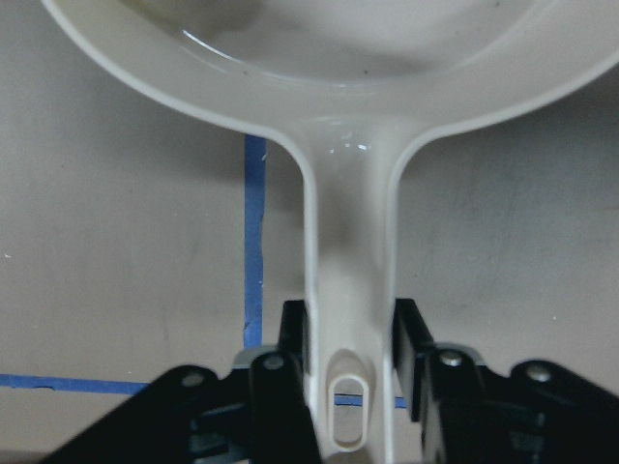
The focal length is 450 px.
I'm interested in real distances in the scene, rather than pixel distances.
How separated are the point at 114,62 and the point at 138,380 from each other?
19.2 cm

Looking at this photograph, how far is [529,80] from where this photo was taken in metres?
0.153

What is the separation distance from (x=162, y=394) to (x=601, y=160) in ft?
0.725

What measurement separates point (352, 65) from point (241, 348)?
164mm

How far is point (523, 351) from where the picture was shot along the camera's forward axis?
0.859ft

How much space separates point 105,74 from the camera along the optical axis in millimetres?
201

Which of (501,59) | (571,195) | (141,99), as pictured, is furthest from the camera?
(571,195)

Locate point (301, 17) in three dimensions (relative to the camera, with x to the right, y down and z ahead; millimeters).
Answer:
(-7, -87, 185)

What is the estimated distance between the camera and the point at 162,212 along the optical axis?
0.226 meters

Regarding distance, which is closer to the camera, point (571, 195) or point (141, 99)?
point (141, 99)

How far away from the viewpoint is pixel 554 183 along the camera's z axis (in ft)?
0.732

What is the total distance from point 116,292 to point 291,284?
0.311 ft

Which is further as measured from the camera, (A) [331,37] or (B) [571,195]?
(B) [571,195]

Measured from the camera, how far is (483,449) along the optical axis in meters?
0.079

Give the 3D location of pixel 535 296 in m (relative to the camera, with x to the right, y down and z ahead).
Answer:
(0.119, 0.036, 0.248)

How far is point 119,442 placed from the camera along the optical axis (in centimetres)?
8.4

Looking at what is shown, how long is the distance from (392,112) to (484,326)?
148 mm

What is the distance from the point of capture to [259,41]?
18.8cm

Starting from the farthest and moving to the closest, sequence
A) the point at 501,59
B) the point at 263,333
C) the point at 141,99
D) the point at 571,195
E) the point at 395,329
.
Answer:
1. the point at 263,333
2. the point at 571,195
3. the point at 141,99
4. the point at 501,59
5. the point at 395,329

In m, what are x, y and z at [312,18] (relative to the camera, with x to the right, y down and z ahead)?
(-0.002, -0.087, 0.185)

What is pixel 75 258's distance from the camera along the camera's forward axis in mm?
236

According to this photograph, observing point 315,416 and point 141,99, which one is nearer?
point 315,416

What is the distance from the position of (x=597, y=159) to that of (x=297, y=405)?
0.661ft
